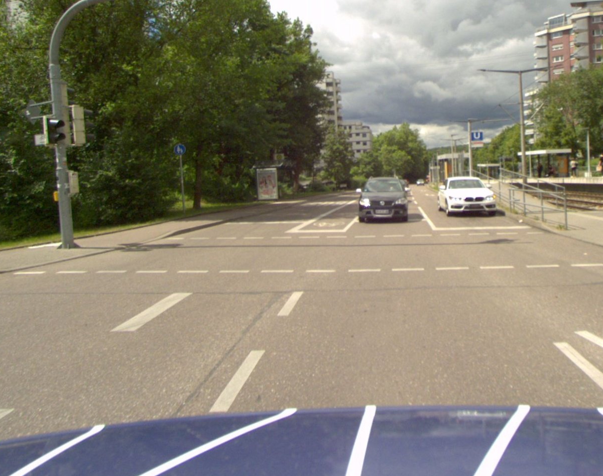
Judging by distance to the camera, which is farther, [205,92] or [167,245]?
[205,92]

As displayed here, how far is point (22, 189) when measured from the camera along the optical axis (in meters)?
17.1

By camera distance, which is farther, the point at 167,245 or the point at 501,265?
the point at 167,245

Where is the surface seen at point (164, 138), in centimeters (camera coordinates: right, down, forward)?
(-582, -447, 2071)

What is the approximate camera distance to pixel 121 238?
13.7 metres

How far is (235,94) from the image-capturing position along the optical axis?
845 inches

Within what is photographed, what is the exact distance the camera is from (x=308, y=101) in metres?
32.6

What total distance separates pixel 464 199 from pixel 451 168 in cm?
2723

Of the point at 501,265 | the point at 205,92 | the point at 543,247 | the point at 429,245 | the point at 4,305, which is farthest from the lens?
the point at 205,92

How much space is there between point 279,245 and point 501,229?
6282 millimetres

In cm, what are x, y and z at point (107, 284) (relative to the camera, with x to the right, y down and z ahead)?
(-298, 67, 796)

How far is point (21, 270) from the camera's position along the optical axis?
30.5 feet

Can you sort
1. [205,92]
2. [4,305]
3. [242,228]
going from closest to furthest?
[4,305] → [242,228] → [205,92]

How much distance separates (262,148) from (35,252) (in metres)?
12.6

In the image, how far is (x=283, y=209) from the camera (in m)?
24.0

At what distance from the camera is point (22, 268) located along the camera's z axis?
31.1 ft

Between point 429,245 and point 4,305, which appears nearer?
point 4,305

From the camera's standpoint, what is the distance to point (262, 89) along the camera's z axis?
23945 millimetres

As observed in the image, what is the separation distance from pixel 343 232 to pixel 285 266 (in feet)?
15.5

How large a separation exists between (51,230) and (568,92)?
217ft

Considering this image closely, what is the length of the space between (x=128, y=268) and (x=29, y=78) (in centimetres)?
1268

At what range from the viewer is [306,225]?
15.7m

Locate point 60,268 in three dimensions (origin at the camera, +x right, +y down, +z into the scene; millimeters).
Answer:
(-4397, 494, 9529)
